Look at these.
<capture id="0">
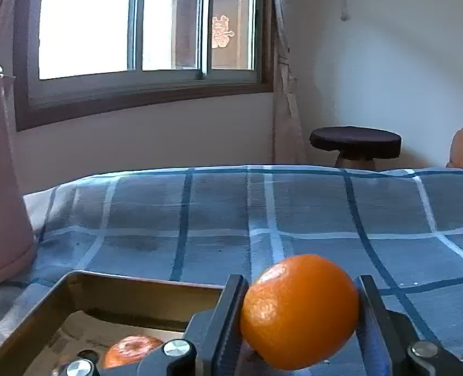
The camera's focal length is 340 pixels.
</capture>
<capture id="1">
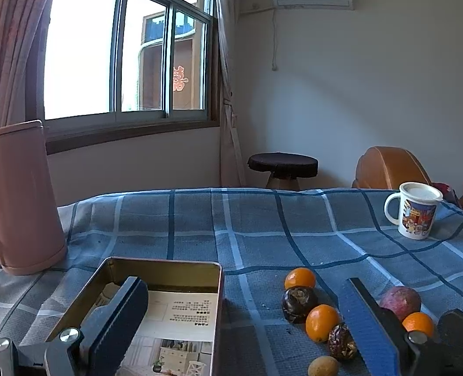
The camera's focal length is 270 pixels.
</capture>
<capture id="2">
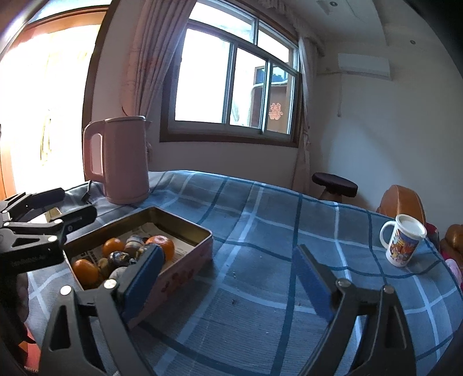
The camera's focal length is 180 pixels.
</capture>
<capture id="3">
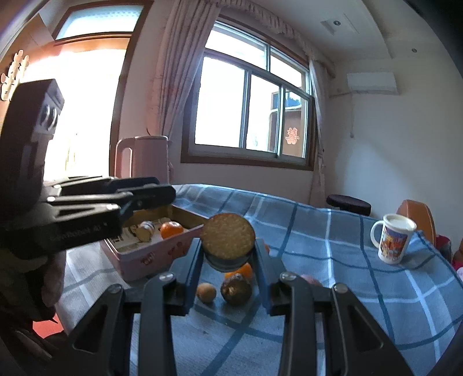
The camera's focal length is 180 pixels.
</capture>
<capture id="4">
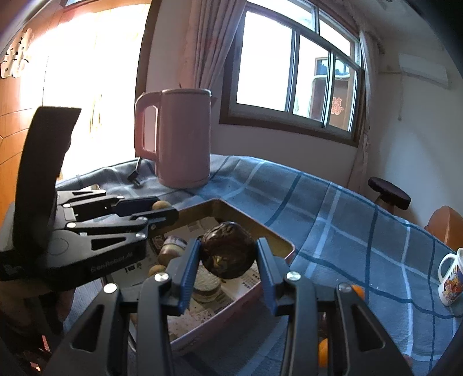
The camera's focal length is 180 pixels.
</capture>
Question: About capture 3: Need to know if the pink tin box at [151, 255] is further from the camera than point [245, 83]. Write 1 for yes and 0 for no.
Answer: 0

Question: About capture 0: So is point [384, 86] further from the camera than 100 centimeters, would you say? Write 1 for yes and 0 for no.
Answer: 1

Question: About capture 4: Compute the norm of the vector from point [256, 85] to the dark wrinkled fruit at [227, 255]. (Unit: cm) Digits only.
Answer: 138.8

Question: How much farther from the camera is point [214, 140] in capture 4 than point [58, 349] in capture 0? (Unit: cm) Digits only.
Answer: 93.9

